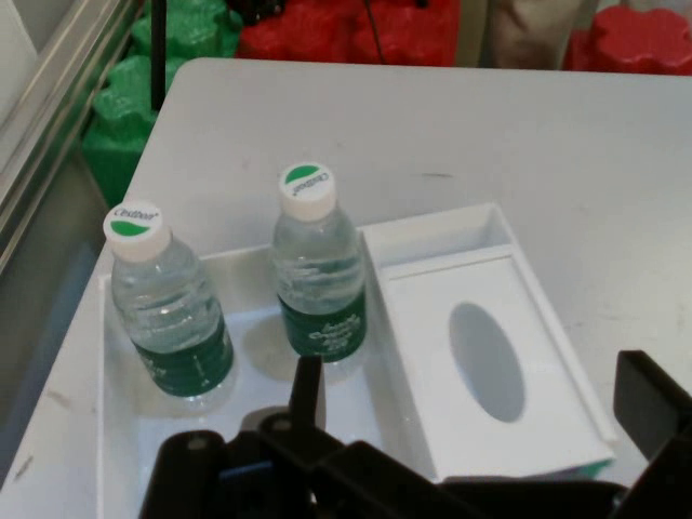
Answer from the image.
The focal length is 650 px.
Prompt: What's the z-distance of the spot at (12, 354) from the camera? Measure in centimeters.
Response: ~81.1 centimeters

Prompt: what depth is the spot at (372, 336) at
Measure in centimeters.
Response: ~51.6 centimeters

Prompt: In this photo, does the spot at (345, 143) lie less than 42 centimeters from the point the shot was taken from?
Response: No

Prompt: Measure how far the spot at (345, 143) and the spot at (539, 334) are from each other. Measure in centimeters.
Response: ~30.8 centimeters

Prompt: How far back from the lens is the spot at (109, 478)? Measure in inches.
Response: ~15.3 inches

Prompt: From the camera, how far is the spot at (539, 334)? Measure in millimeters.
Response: ~427 millimeters

